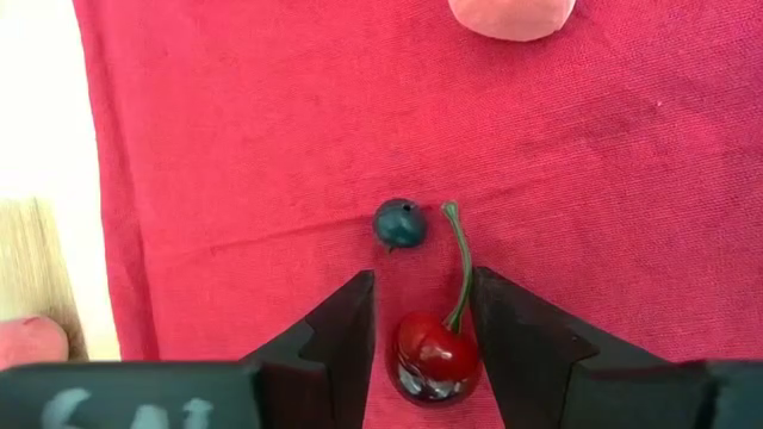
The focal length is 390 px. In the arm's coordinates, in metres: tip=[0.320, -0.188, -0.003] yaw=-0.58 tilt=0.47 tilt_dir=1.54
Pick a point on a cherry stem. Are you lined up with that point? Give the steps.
Cherry stem: pixel (451, 322)
Where the gripper would land: (422, 284)
Offset right in the picture ≈ 0.009 m
Offset up in the picture ≈ -0.010 m
Picture right, in the arm's axes = (cos(yaw), sin(yaw)) = (cos(-0.58), sin(-0.58)) = (0.836, -0.548)
Picture up, in the arm's axes = (-sin(yaw), cos(yaw)) = (0.548, 0.836)
Move = offset right × picture right + offset up × picture up = 0.009 × (0.836, -0.548) + (-0.010) × (0.548, 0.836) = (0.002, -0.013) m
Target = tip + move = (0.320, -0.188) + (0.002, -0.013) = (0.322, -0.201) m
Distance to move = √(0.002² + (-0.013)²) = 0.013 m
Lined up (within 0.02 m)? 0.013 < 0.02, so yes
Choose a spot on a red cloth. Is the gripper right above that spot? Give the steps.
Red cloth: pixel (290, 111)
Where the gripper would land: (422, 284)
Offset right in the picture ≈ -0.042 m
Offset up in the picture ≈ 0.054 m
Picture right, in the arm's axes = (cos(yaw), sin(yaw)) = (cos(-0.58), sin(-0.58)) = (0.836, -0.548)
Picture up, in the arm's axes = (-sin(yaw), cos(yaw)) = (0.548, 0.836)
Move = offset right × picture right + offset up × picture up = -0.042 × (0.836, -0.548) + 0.054 × (0.548, 0.836) = (-0.006, 0.068) m
Target = tip + move = (0.320, -0.188) + (-0.006, 0.068) = (0.314, -0.120) m
Distance to move = √((-0.006)² + 0.068²) = 0.068 m
Lined up (within 0.02 m)? 0.068 ≥ 0.02, so no
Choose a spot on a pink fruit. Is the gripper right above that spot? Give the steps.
Pink fruit: pixel (509, 19)
Where the gripper would land: (422, 284)
Offset right in the picture ≈ 0.024 m
Offset up in the picture ≈ 0.065 m
Picture right, in the arm's axes = (cos(yaw), sin(yaw)) = (cos(-0.58), sin(-0.58)) = (0.836, -0.548)
Picture up, in the arm's axes = (-sin(yaw), cos(yaw)) = (0.548, 0.836)
Move = offset right × picture right + offset up × picture up = 0.024 × (0.836, -0.548) + 0.065 × (0.548, 0.836) = (0.056, 0.041) m
Target = tip + move = (0.320, -0.188) + (0.056, 0.041) = (0.376, -0.147) m
Distance to move = √(0.056² + 0.041²) = 0.069 m
Lined up (within 0.02 m)? 0.069 ≥ 0.02, so no
